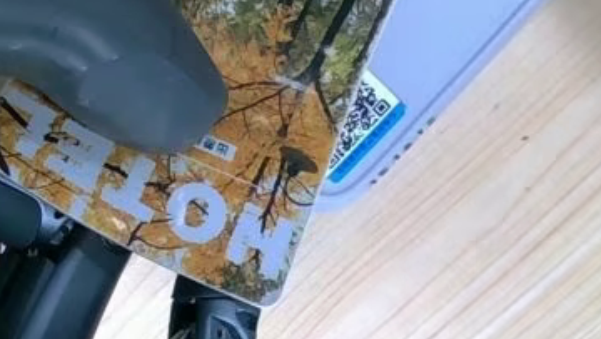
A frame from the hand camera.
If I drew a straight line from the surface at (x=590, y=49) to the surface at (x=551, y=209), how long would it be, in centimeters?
5.4 centimeters

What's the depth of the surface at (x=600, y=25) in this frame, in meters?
0.225 meters

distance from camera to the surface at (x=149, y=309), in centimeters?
21.8 centimeters

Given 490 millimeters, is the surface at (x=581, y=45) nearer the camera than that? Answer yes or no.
yes

